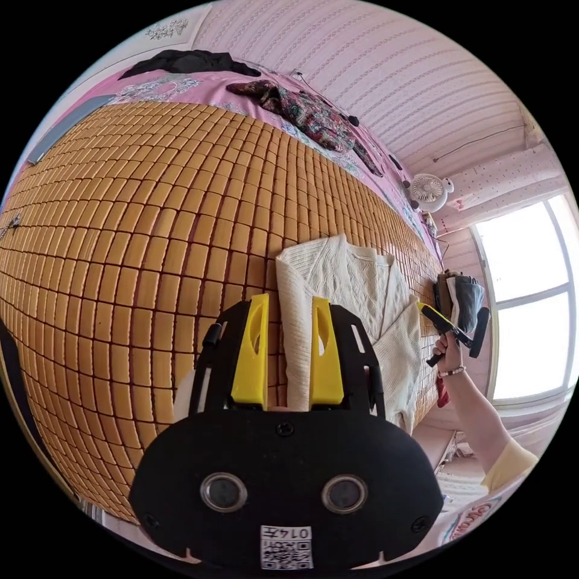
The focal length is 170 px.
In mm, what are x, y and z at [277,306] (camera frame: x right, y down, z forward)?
(-16, 12, 194)

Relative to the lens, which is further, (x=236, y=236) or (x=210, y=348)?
(x=236, y=236)

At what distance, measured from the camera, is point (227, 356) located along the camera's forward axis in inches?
2.94

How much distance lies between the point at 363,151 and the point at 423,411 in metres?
1.017

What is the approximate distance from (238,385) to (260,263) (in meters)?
0.149

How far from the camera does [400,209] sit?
553 mm

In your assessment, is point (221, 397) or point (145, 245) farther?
point (145, 245)

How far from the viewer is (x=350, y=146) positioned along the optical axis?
0.421 metres

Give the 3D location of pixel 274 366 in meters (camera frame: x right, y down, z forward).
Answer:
(-0.019, 0.079, 0.179)

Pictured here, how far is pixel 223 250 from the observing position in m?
0.172

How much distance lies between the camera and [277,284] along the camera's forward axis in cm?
19.8

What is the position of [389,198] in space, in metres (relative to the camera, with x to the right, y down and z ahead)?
(0.363, -0.355, 0.508)

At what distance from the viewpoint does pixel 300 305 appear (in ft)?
0.607

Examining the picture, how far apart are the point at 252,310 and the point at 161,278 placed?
0.358 feet

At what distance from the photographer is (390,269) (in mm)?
358

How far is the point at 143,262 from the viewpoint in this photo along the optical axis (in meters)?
0.126

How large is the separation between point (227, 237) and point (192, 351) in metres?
0.125

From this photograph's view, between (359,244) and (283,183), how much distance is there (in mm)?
188

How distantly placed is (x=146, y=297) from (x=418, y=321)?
0.583 m

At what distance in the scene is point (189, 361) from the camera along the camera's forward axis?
135 millimetres

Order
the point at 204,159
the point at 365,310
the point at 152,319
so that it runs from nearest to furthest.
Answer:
the point at 152,319, the point at 204,159, the point at 365,310

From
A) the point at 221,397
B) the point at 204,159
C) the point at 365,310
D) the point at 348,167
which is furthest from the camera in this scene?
the point at 348,167

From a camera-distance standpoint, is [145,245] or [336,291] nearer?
[145,245]
